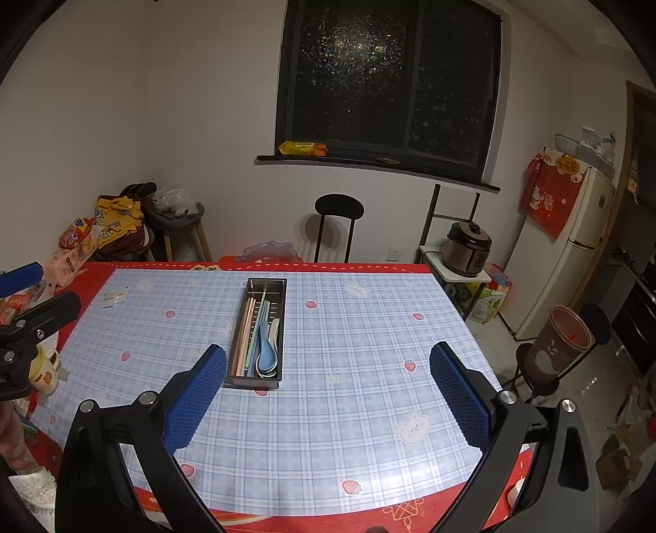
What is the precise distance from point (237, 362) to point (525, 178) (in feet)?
7.019

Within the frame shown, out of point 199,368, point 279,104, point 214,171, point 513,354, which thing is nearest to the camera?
point 199,368

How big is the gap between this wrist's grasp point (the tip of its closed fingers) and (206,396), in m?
0.068

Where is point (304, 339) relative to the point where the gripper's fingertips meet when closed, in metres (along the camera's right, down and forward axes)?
(-0.049, 0.105, 0.396)

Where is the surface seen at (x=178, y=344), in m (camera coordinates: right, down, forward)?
(-0.322, 0.155, 0.465)

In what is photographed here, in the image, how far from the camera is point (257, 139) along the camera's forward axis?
116.4 cm

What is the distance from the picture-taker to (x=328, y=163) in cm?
128.1

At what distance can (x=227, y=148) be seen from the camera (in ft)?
3.813

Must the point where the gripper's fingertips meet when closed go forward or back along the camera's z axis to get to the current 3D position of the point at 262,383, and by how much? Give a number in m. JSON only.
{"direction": "forward", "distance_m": 0.271}

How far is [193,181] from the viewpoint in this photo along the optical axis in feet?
4.013

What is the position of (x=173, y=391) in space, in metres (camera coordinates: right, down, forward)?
(-0.054, 0.042, 0.070)

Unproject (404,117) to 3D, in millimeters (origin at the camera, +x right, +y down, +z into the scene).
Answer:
(467, -936, 1255)

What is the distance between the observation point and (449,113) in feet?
4.110

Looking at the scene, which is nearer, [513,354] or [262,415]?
[262,415]

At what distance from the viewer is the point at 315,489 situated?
272 mm

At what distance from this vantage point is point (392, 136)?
1326mm

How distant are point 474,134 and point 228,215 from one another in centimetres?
171.8

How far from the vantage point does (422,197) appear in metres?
1.443

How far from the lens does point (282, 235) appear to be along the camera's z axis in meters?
1.494

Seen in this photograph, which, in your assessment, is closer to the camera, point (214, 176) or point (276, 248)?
point (214, 176)

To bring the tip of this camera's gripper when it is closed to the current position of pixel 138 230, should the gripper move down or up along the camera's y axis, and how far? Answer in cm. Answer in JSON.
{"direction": "up", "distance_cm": 21.6}

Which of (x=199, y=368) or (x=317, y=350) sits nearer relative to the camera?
(x=199, y=368)

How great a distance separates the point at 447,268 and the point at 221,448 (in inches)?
57.16

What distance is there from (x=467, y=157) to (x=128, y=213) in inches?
81.24

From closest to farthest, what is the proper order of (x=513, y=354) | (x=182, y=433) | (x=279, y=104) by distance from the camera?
(x=182, y=433)
(x=279, y=104)
(x=513, y=354)

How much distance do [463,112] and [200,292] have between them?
70.46 inches

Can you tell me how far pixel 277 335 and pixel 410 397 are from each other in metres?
0.290
